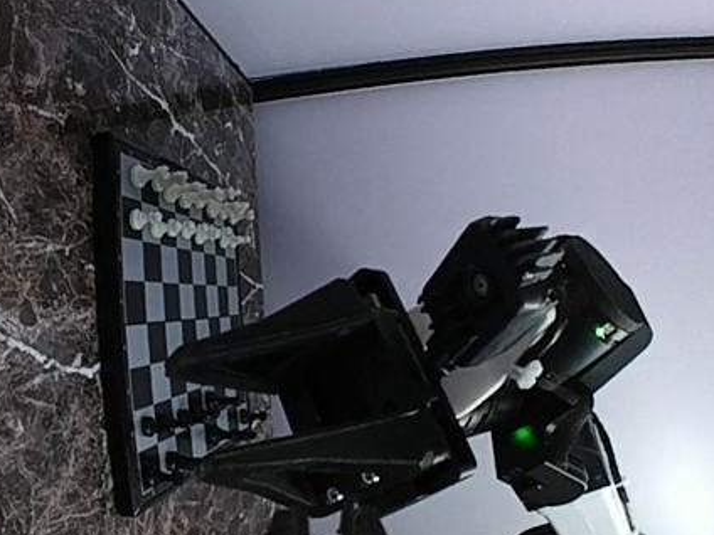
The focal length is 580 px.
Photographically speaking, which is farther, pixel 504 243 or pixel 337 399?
pixel 337 399

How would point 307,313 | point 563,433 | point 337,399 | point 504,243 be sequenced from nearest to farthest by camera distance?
1. point 504,243
2. point 307,313
3. point 337,399
4. point 563,433

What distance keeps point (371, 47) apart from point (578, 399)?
2.131 feet

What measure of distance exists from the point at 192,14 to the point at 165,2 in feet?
0.412

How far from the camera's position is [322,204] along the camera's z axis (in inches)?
34.79

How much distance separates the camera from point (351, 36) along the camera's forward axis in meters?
0.761

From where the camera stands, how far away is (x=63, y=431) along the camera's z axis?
0.325 metres

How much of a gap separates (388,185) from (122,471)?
1.996 ft

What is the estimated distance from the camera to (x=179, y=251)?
493 mm

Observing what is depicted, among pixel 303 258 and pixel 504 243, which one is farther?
pixel 303 258

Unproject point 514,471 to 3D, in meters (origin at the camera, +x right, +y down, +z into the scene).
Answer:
(0.088, 0.114, 0.301)

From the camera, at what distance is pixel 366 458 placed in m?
0.196

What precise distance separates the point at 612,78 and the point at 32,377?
0.892m

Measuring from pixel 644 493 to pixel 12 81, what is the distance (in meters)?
0.939

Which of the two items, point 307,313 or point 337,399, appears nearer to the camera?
point 307,313

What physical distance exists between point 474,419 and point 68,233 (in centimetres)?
27.9

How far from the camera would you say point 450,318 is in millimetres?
206

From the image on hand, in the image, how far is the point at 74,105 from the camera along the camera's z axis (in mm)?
365

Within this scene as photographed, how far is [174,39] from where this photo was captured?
0.543 m

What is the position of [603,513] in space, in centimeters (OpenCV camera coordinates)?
(17.9, 17.9, 36.9)

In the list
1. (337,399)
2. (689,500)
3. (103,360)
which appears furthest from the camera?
(689,500)

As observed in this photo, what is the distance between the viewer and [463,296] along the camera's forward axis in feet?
0.650

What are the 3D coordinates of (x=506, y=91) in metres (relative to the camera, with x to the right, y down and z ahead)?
(0.238, -0.273, 0.862)
